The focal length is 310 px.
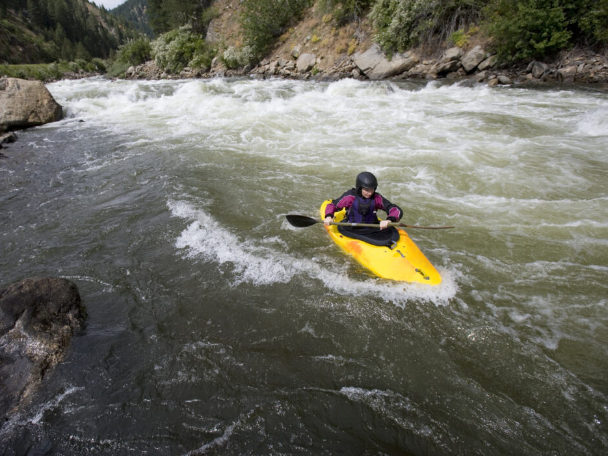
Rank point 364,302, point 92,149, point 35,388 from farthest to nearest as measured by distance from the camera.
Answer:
point 92,149 → point 364,302 → point 35,388

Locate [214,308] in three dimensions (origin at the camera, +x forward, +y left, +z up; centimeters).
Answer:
(313, 90, -80)

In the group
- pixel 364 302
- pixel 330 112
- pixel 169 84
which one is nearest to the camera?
pixel 364 302

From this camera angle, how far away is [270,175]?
6.03m

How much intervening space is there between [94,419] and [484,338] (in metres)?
3.13

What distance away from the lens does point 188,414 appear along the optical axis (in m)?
2.21

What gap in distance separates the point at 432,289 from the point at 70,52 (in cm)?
6833

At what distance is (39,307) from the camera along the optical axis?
269cm

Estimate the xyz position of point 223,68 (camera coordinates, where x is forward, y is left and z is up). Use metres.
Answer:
(22.81, 6.00, 11.83)

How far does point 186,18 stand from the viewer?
1151 inches

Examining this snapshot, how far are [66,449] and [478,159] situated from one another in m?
7.01

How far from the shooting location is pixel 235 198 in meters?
5.24

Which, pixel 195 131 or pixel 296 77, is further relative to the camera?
pixel 296 77

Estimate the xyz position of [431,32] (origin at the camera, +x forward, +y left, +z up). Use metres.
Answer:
(13.60, -5.51, 8.47)

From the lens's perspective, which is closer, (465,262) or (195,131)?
(465,262)

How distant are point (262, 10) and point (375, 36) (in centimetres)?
1006

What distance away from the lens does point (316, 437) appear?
2108 mm

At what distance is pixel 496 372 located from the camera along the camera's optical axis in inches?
99.1

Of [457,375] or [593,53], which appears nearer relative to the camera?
[457,375]

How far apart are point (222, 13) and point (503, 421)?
33773 millimetres

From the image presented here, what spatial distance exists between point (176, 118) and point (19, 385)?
9.61m

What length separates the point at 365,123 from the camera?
8.71 meters

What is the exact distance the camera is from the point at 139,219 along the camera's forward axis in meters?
4.69
